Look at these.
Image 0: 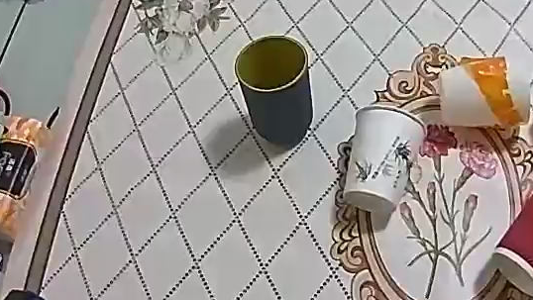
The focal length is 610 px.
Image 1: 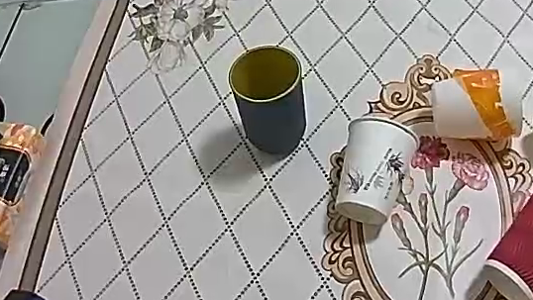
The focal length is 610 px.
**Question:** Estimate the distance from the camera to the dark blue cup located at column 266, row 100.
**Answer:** 57.8cm

